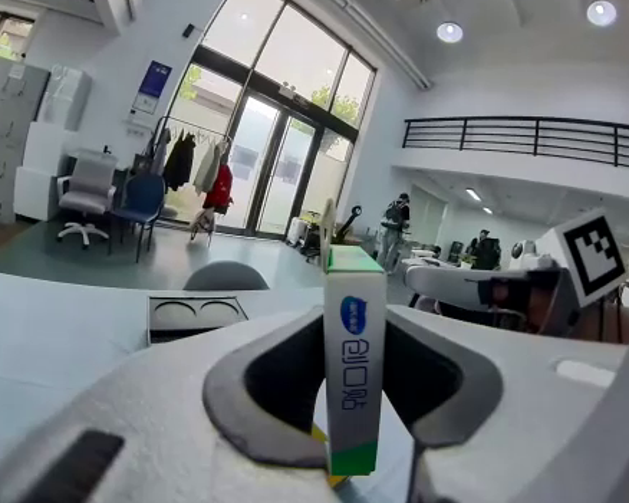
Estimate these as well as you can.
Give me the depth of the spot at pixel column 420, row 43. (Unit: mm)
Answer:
Approximately 3607 mm.
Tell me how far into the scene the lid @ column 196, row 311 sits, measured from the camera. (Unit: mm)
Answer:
450 mm or so.
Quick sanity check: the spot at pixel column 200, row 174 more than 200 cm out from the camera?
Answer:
Yep.
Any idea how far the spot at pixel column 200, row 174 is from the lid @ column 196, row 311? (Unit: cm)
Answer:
roughly 280.7 cm
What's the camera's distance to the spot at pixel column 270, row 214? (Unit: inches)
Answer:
About 164.0 in.
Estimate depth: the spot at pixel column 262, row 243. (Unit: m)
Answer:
The depth is 4.012 m.
